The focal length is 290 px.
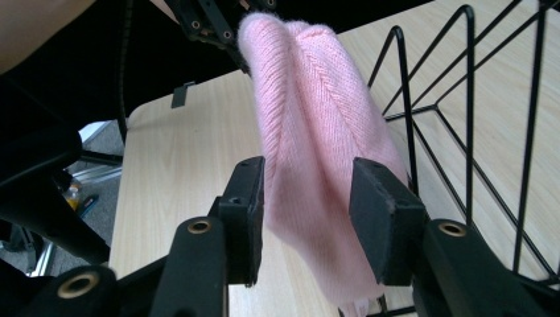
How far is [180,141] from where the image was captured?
0.39m

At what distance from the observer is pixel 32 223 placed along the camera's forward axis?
0.44 meters

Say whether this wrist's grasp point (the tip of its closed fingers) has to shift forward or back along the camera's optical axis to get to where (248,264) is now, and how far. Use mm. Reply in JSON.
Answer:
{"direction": "back", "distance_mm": 37}

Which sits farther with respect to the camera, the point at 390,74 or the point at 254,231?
the point at 390,74

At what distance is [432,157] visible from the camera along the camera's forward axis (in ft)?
0.94

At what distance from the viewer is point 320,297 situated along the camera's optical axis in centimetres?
24.0

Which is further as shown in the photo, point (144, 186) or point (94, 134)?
point (94, 134)

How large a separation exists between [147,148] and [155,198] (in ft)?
0.29

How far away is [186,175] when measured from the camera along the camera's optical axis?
353mm

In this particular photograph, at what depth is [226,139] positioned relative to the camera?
14.58 inches

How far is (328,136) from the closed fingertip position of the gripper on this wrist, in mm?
25

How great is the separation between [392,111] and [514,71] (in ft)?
0.47

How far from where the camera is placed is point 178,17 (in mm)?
198

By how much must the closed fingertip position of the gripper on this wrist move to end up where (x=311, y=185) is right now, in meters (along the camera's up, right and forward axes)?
(-0.006, 0.005, 0.016)

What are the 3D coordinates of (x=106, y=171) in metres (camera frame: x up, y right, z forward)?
(-0.057, -0.784, 1.292)

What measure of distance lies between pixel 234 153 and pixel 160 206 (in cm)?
10.6

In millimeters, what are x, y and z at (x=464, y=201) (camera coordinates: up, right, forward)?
(-39, 166, 257)

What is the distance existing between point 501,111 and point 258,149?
0.874 ft

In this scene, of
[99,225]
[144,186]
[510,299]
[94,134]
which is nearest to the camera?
[510,299]

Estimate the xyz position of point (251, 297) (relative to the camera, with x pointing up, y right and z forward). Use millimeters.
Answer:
(-124, -25, 253)

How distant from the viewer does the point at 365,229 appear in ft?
0.28

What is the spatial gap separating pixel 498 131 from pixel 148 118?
44.6 cm

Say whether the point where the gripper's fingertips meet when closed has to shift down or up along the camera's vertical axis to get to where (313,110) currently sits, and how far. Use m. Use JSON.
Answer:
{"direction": "up", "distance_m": 0.028}

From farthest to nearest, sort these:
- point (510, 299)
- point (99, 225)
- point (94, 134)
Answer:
point (94, 134) → point (99, 225) → point (510, 299)

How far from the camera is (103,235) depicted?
3.760 feet

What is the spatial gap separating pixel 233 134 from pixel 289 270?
189 millimetres

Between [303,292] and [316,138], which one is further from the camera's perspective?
[303,292]
